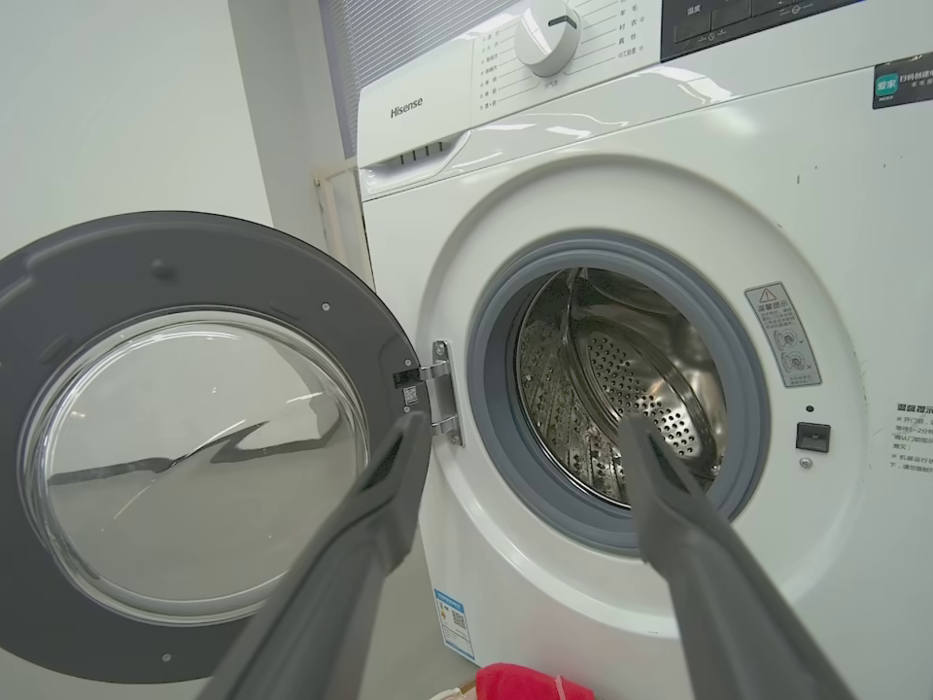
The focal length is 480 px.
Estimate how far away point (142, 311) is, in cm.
40.9
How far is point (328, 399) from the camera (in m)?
0.497
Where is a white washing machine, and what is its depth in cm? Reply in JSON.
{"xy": [689, 183], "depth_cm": 35.4}
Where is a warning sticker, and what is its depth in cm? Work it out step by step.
Pixel: (767, 297)
Edges: (763, 286), (806, 385)
Size in the image = sqrt((806 - 763)^2 + (385 - 286)^2) = 108 px
Real size ≈ 7.9 cm
Depth = focal length * real size / size in the image = 480 * 7.9 / 108 = 35.1 cm
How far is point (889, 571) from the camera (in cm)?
32.7
